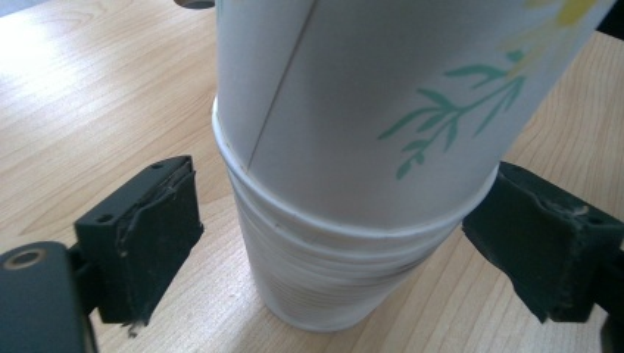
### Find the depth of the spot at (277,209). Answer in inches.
Around 2.4 inches.

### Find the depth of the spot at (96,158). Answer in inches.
Around 7.7 inches.

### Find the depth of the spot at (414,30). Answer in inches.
Around 1.4 inches.

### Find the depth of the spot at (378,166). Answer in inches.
Around 1.9 inches.

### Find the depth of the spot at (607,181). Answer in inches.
Around 8.7 inches.

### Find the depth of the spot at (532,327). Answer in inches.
Around 6.3 inches.

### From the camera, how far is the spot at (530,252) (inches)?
Around 2.5 inches.

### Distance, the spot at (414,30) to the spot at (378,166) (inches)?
Around 0.8 inches.

